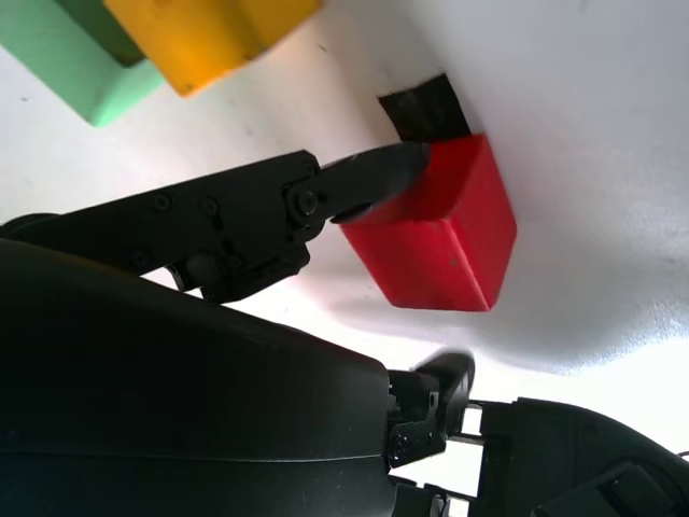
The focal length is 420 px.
Prompt: Tell me the distance from the viewpoint to the point at (108, 197). I need it in cm.
Response: 34.3 centimetres

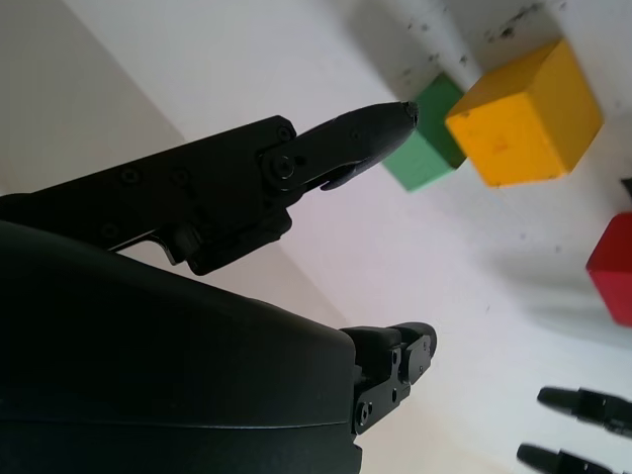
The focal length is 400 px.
Prompt: Tell me the distance from the viewpoint to the point at (503, 179). I need it in cm.
Response: 21.0 centimetres

